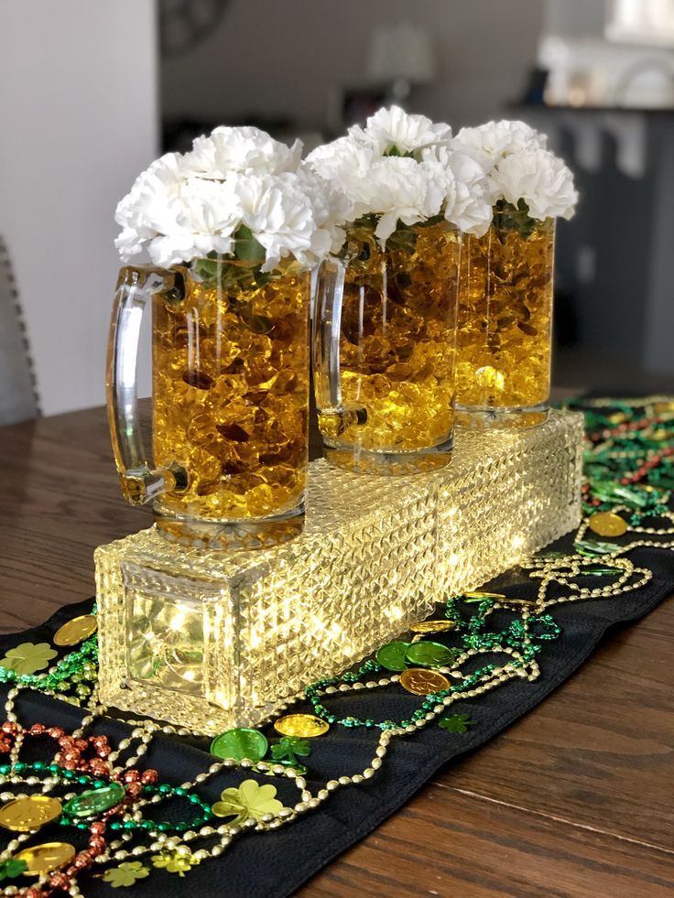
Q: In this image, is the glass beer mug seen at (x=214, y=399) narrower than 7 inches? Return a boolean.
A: true
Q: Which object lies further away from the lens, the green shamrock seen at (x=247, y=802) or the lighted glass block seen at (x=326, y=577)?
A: The lighted glass block is further away.
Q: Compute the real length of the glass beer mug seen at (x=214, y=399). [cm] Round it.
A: I make the glass beer mug seen at (x=214, y=399) about 16 centimetres.
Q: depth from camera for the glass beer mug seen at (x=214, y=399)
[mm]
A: Estimated at 982 millimetres.
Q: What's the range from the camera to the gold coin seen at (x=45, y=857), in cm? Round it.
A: The gold coin seen at (x=45, y=857) sits about 86 centimetres away.
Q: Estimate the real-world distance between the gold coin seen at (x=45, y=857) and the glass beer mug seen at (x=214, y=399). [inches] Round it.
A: Approximately 10 inches.
